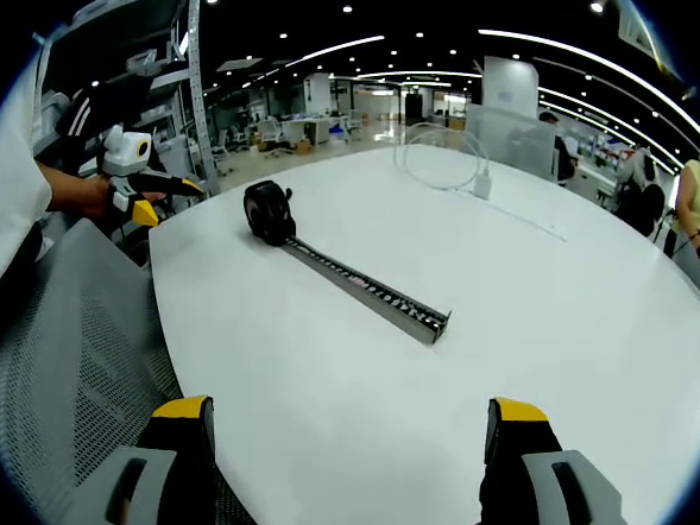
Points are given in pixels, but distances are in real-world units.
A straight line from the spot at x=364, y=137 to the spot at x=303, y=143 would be 1261 mm long.
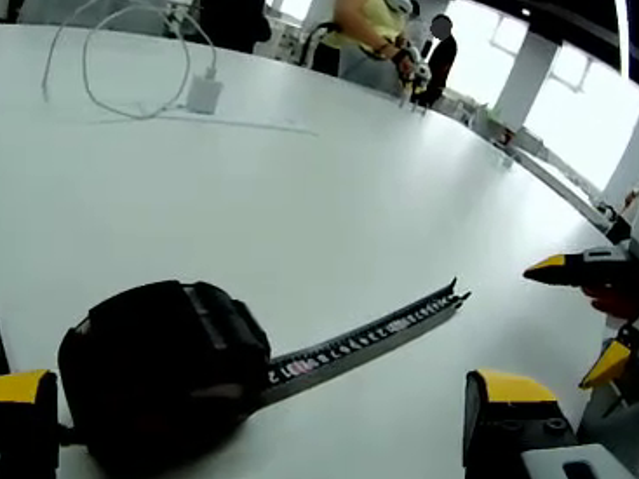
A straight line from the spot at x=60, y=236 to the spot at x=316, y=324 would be 198 mm long.
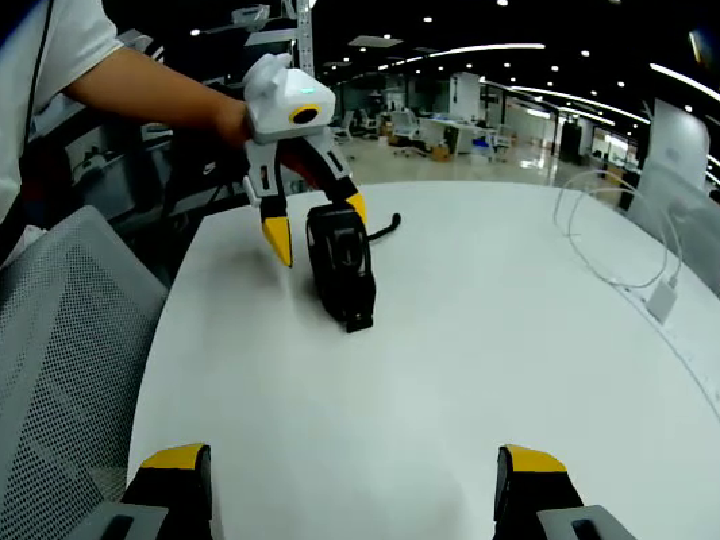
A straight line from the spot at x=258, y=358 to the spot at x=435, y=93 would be 6198 mm long.
